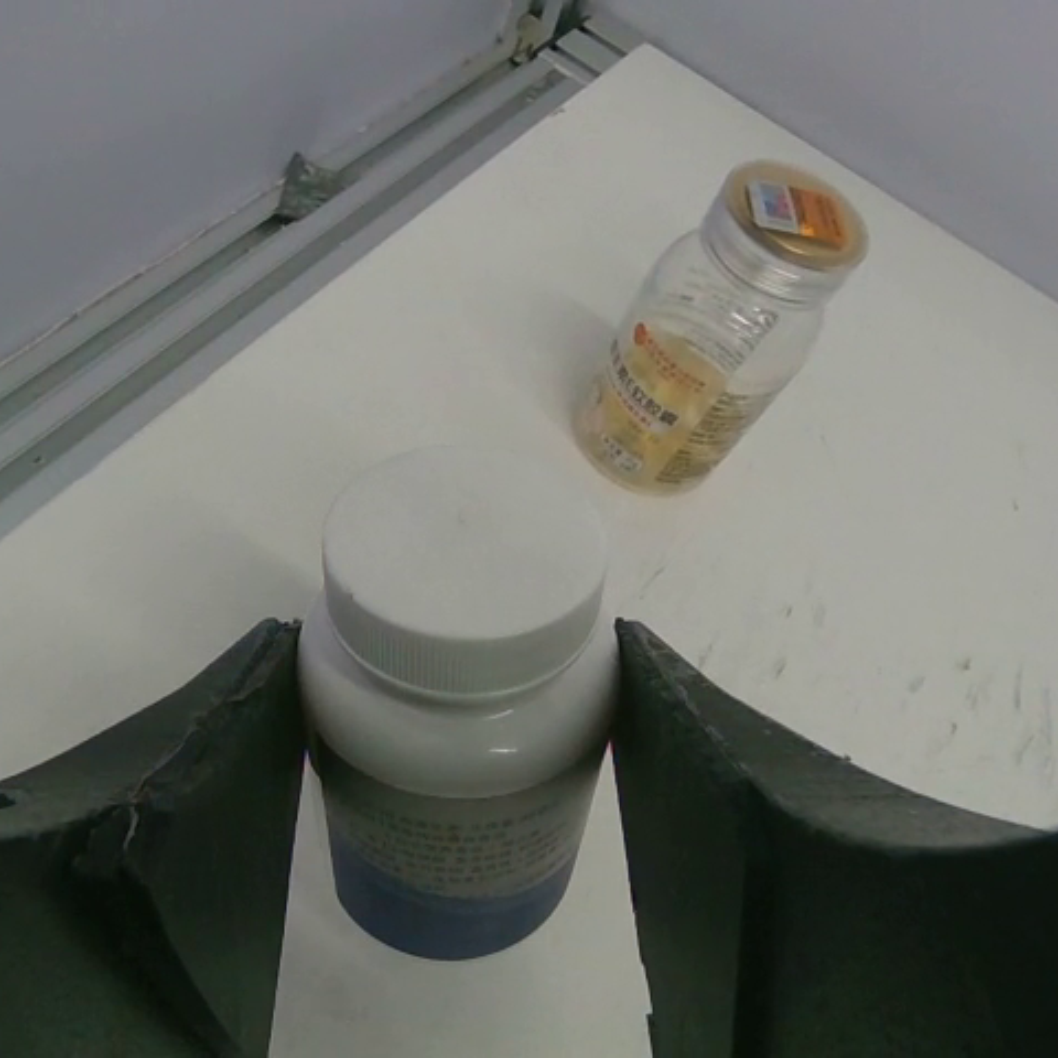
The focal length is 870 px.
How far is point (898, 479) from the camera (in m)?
0.31
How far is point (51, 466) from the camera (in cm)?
24.3
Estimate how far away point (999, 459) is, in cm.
33.5
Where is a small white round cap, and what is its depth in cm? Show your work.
Pixel: (463, 552)
Edges: (325, 571), (605, 571)
Size in pixels = 605 − 325 = 280 px
Actual size ≈ 3.6 cm
Depth = focal length × actual size ÷ size in pixels = 870 × 3.6 ÷ 280 = 11.2 cm
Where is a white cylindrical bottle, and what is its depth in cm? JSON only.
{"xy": [457, 644], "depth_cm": 10.3}
